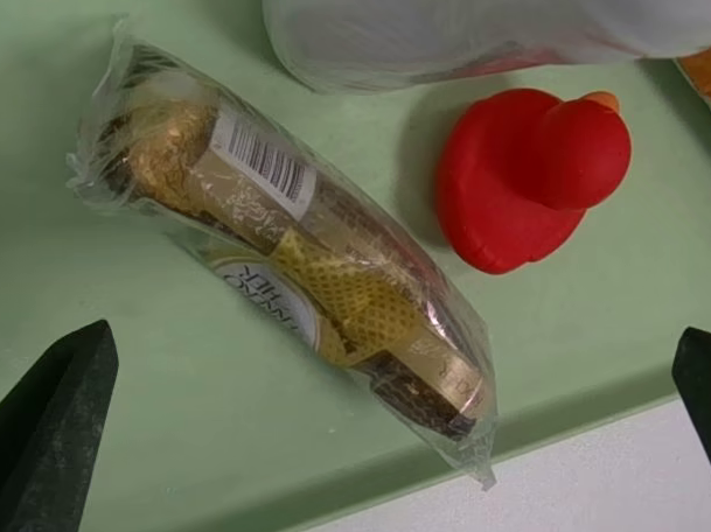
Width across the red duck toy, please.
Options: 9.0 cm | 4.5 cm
4.5 cm
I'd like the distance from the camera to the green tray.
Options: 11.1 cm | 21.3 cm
21.3 cm
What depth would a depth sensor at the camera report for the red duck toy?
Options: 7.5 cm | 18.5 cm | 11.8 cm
18.5 cm
